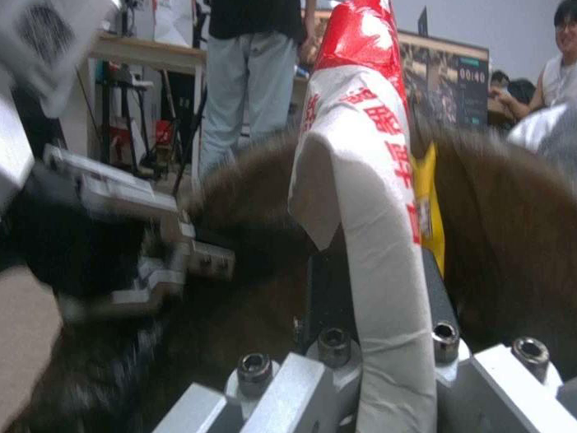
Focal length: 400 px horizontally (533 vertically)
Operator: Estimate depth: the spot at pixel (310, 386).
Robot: 83 mm.
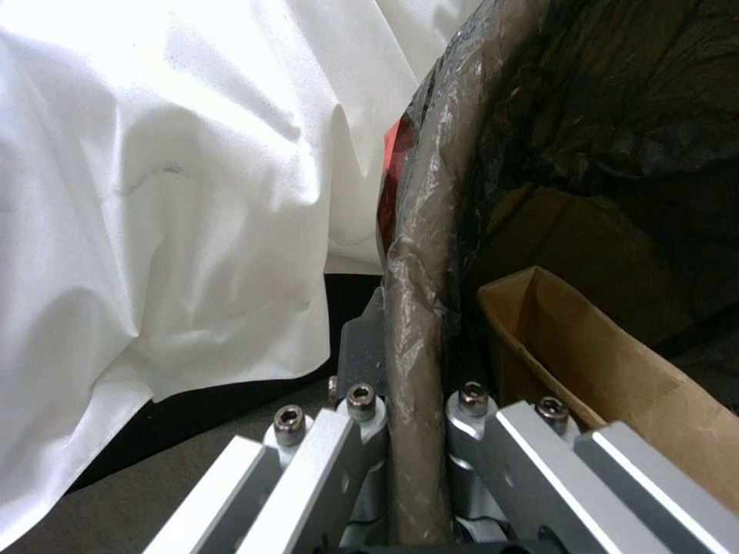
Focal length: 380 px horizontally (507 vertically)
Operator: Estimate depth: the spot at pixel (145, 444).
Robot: 337 mm.
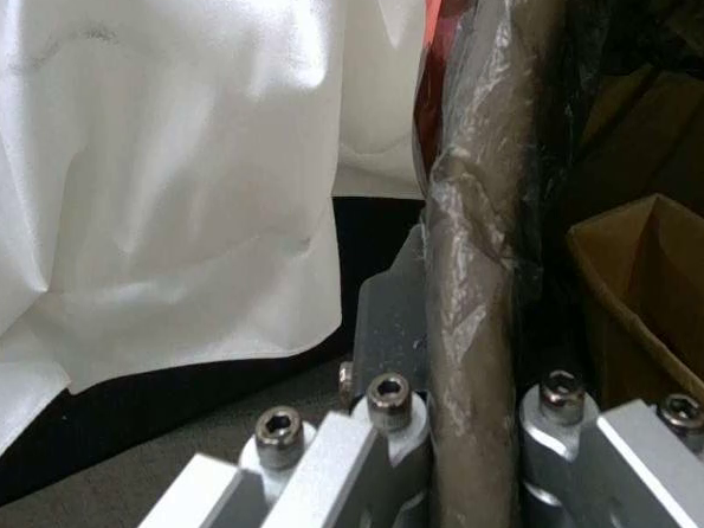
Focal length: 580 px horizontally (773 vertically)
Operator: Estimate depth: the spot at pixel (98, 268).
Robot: 225 mm.
